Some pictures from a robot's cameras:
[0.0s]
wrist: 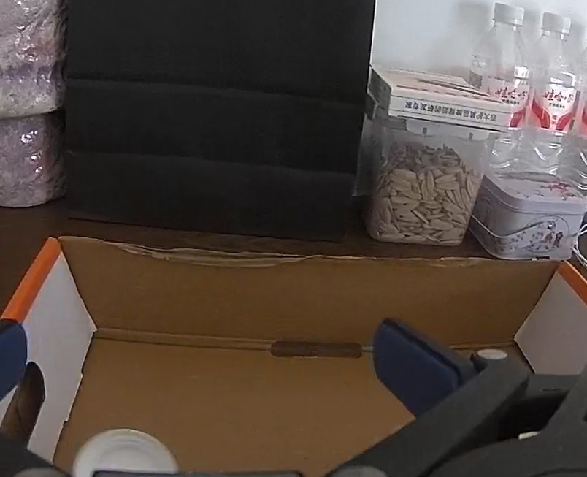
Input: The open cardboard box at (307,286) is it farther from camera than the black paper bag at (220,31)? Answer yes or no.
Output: No
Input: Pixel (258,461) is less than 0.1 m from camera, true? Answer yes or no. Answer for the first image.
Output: No
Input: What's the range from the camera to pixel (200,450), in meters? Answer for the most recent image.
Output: Depth: 0.259 m.
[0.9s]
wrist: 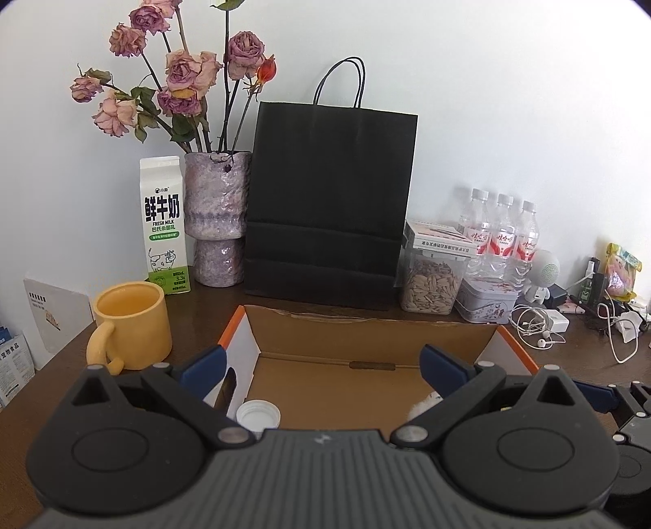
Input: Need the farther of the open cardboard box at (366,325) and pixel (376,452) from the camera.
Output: It would be the open cardboard box at (366,325).
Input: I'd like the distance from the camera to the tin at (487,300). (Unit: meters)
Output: 0.471 m or so.
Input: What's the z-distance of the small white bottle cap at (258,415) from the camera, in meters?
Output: It's roughly 0.254 m from the lens.
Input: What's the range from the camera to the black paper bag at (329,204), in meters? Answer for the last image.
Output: That's 0.463 m.
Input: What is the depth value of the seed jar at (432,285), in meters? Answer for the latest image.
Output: Around 0.486 m.
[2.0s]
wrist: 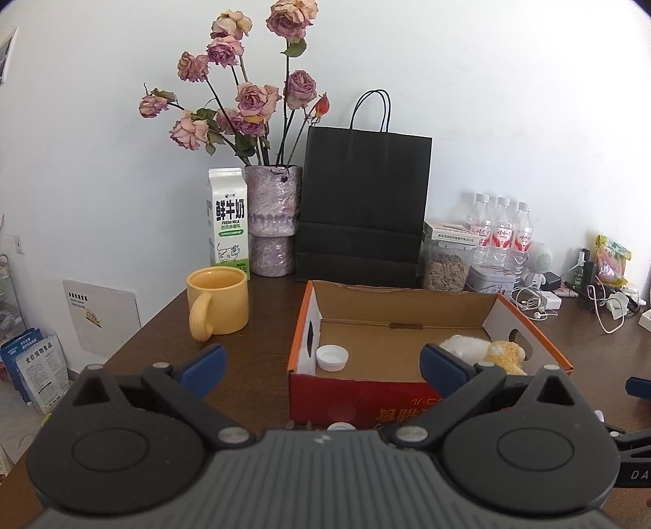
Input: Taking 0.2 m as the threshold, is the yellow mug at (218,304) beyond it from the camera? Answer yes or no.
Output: Yes
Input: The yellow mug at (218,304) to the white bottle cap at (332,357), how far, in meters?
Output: Roughly 0.174 m.
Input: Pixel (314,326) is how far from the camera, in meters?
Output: Around 0.424 m.
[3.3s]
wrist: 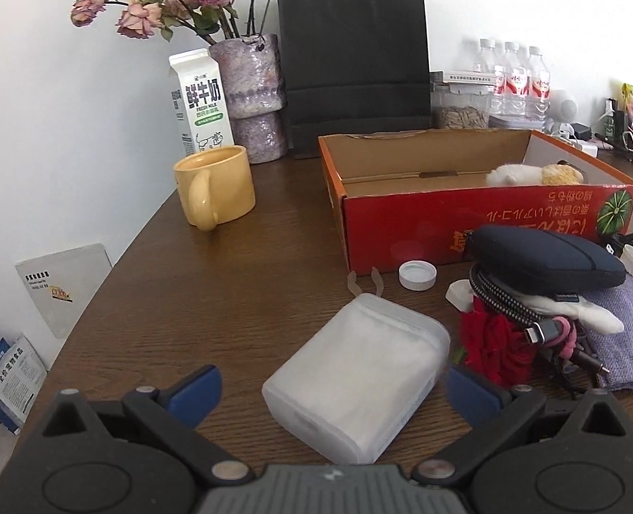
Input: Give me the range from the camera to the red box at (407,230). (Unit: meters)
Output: It's 0.262 m away.
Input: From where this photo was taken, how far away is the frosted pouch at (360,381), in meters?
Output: Estimated at 0.153 m.
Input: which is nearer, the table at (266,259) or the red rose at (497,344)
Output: I'd say the red rose.
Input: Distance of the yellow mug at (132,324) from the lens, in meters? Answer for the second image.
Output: Approximately 0.276 m.
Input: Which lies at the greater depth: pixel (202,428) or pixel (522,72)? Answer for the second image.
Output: Pixel (522,72) is farther.
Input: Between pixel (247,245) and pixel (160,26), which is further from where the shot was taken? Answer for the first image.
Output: The farther one is pixel (247,245).
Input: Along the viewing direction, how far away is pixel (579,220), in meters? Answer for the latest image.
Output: Estimated at 0.265 m.
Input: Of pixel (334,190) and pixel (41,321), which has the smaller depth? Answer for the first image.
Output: Should be pixel (41,321).
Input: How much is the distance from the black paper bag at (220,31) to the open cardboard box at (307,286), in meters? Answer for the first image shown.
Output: roughly 0.221 m
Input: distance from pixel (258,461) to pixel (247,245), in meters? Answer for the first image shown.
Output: About 0.233 m.
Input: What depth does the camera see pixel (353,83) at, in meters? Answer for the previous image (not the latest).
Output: Somewhere near 0.600 m.
